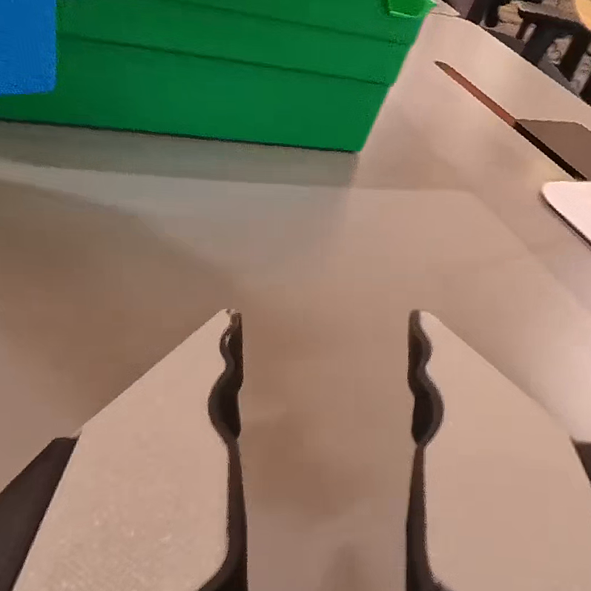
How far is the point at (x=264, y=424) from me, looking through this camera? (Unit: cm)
I'd say 23.1 cm.
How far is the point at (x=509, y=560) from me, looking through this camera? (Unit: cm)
I'd say 6.9 cm.
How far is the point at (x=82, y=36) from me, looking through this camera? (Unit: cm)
I'd say 32.9 cm.
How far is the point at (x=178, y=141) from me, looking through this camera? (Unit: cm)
I'd say 38.6 cm.
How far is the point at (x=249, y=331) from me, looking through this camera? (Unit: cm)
I'd say 27.0 cm.
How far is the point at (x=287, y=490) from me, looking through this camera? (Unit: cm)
I'd say 21.0 cm.
